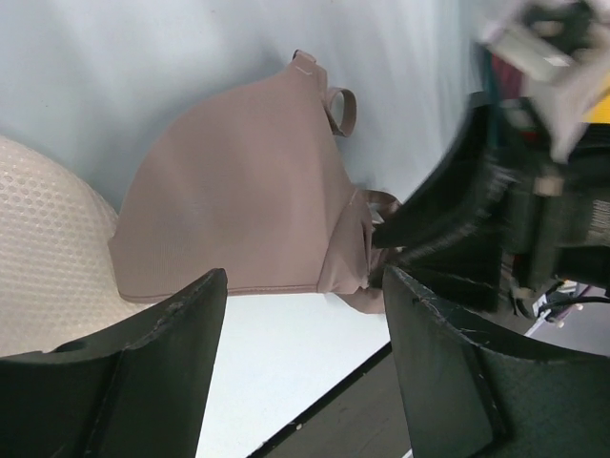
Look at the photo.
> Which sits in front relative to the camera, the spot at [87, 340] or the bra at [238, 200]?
Pretty sure it's the spot at [87, 340].
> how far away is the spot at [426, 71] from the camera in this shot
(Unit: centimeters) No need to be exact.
The spot at [426, 71] sits about 32 centimeters away.
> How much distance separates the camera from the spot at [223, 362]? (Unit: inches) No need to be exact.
Approximately 11 inches.
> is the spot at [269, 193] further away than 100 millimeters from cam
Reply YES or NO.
YES
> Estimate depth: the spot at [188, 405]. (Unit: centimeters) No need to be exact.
The depth is 10 centimeters.
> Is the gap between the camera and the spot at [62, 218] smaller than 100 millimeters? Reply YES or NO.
NO
